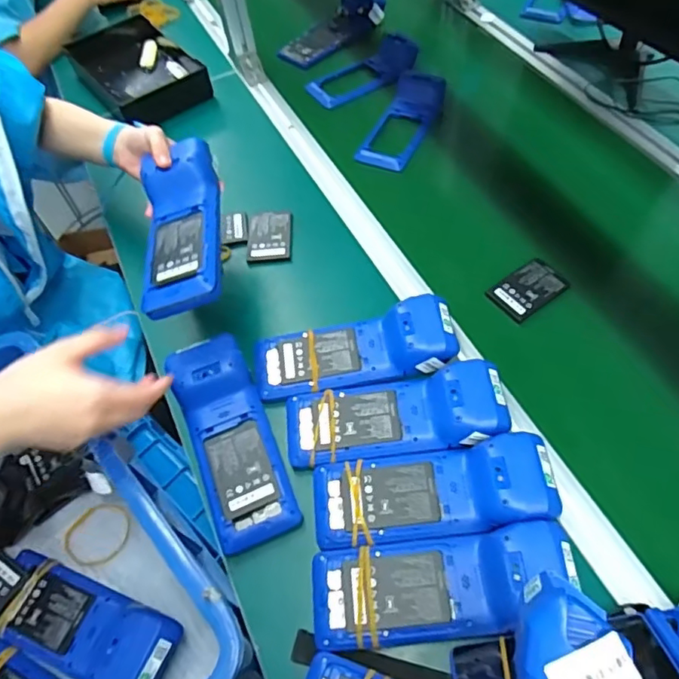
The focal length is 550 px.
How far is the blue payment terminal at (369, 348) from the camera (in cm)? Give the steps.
Edge pixels: (256, 381), (453, 325)
True span ≈ 23.1 cm
Apparent span = √((453 - 256)² + (381 - 325)²) = 205 px
Depth = focal length · true span / apparent span = 550 · 23.1 / 205 = 62.0 cm
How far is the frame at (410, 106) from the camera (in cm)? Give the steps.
Edge pixels: (433, 75), (377, 168)
True span ≈ 17.1 cm
Apparent span = √((433 - 377)² + (168 - 75)²) = 109 px
Depth = focal length · true span / apparent span = 550 · 17.1 / 109 = 86.3 cm
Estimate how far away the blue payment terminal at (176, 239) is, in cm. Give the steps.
Edge pixels: (180, 140), (181, 313)
True span ≈ 18.7 cm
Apparent span = √((181 - 180)² + (313 - 140)²) = 173 px
Depth = focal length · true span / apparent span = 550 · 18.7 / 173 = 59.5 cm
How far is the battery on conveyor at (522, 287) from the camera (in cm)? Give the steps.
Edge pixels: (500, 309), (554, 269)
True span ≈ 8.3 cm
Apparent span = √((554 - 500)² + (309 - 269)²) = 67 px
Depth = focal length · true span / apparent span = 550 · 8.3 / 67 = 68.1 cm
